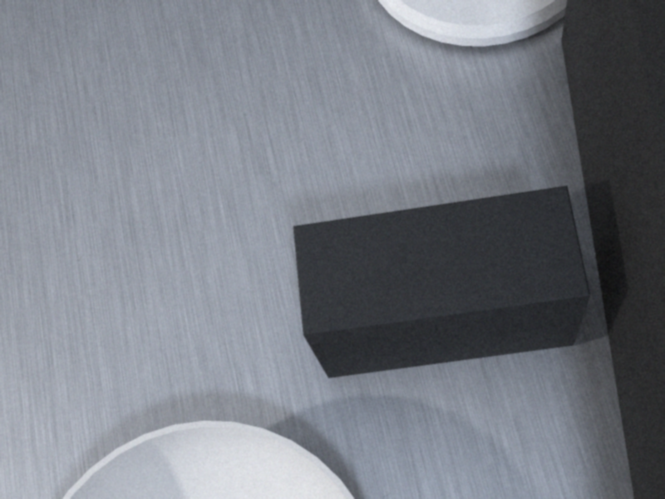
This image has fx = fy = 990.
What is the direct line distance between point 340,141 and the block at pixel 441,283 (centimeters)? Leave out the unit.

15.2

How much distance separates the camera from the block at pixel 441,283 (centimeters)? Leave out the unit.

43.3

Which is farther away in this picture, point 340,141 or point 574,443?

point 340,141

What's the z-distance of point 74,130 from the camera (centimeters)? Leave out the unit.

58.3

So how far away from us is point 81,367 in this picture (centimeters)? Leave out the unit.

52.9

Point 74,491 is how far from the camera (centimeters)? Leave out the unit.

46.2

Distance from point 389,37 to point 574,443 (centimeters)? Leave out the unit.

25.3

